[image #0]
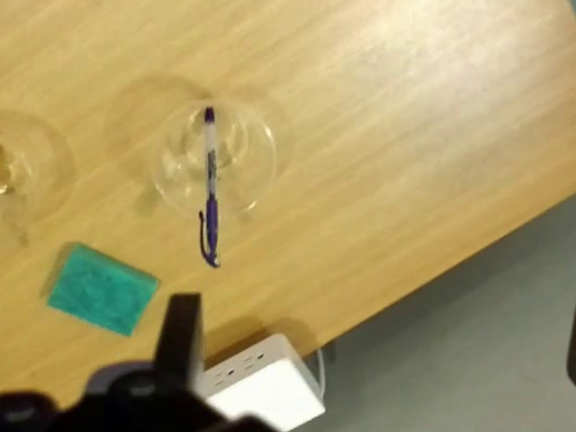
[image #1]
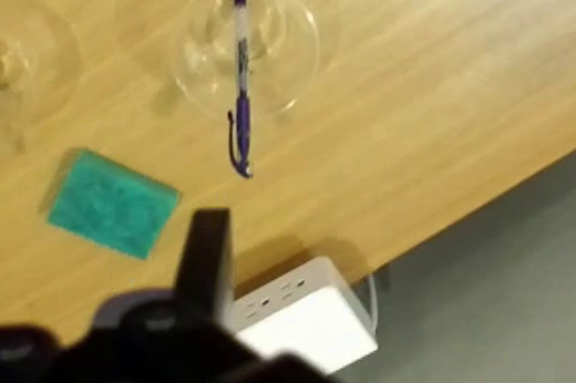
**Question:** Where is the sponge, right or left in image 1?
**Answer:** left

